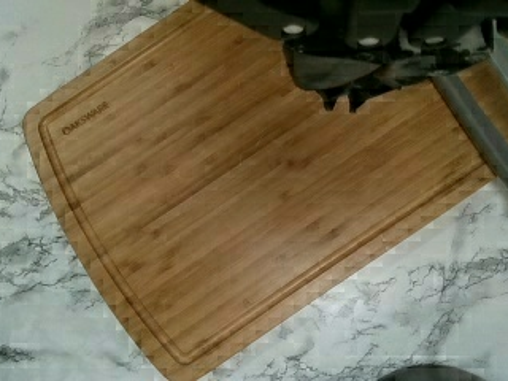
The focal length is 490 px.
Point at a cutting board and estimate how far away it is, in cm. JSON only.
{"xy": [234, 194], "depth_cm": 43.4}
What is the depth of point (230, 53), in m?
0.451
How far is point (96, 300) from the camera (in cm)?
43.9
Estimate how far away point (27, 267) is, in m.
0.450
